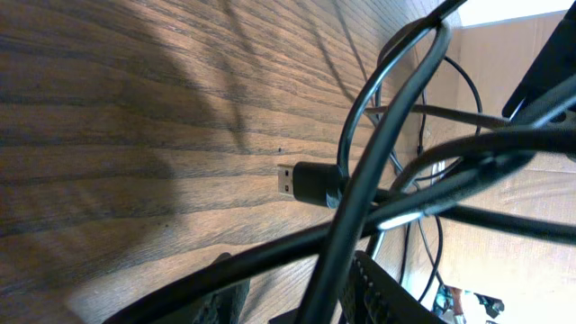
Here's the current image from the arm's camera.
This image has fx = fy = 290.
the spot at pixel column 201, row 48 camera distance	10.9 centimeters.
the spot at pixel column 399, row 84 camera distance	33.9 centimeters.
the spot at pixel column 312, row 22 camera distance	17.3 centimeters.
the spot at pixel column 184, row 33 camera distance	10.3 centimeters.
